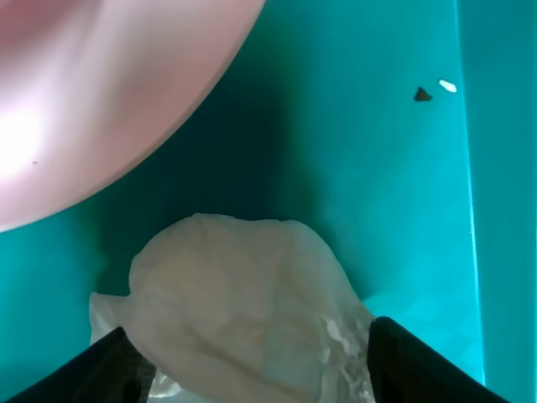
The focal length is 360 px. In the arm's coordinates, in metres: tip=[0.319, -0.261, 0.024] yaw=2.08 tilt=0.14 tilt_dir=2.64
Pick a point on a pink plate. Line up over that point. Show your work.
Pink plate: pixel (54, 95)
Where the gripper would land: (261, 331)
Gap right in the picture ≈ -0.047 m
Gap up in the picture ≈ 0.058 m
Picture right, in the arm's axes = (cos(yaw), sin(yaw)) = (cos(2.08), sin(2.08)) = (-0.487, 0.873)
Picture up, in the arm's axes = (-sin(yaw), cos(yaw)) = (-0.873, -0.487)
Move = gap right × picture right + gap up × picture up = -0.047 × (-0.487, 0.873) + 0.058 × (-0.873, -0.487) = (-0.028, -0.069) m
New position = tip + move = (0.319, -0.261) + (-0.028, -0.069) = (0.291, -0.330) m
Distance to move = √((-0.028)² + (-0.069)²) = 0.074 m
Already lined up (within 0.02 m)? 0.074 ≥ 0.02, so no
